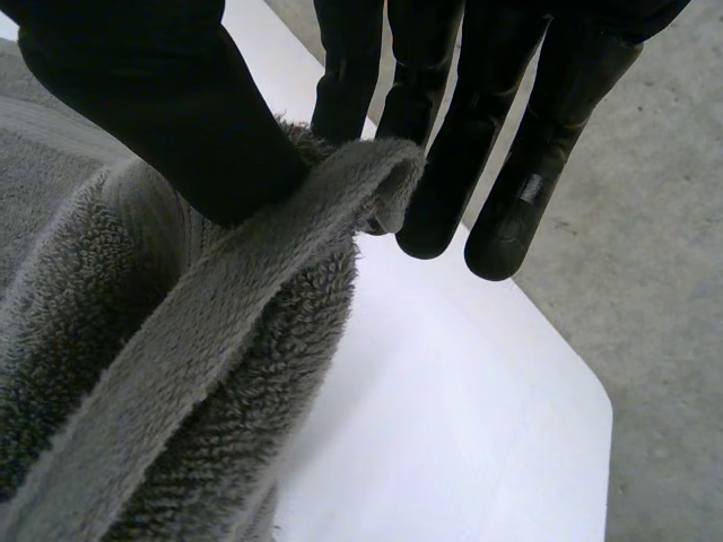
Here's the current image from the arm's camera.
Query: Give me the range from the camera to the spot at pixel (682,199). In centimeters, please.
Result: 53.2 cm
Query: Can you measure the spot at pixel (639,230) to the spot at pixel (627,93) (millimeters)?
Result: 171 mm
